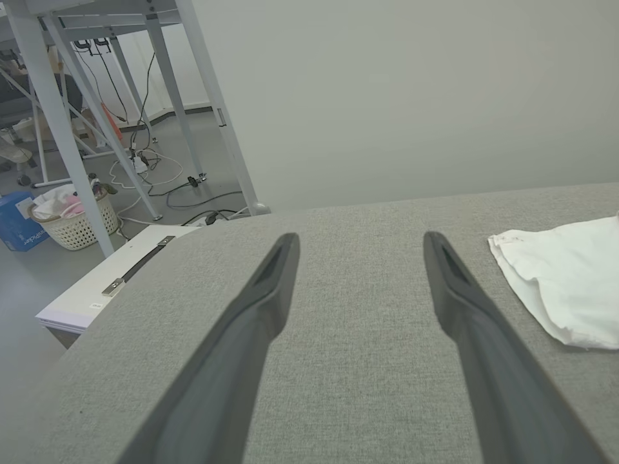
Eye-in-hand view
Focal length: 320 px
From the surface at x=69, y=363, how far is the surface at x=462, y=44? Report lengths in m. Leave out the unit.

0.638

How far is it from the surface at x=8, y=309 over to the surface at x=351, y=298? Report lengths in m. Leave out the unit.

1.264

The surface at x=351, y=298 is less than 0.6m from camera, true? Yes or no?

yes

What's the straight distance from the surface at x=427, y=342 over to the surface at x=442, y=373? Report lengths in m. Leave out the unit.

0.024

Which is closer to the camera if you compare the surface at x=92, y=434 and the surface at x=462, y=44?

surface at x=92, y=434

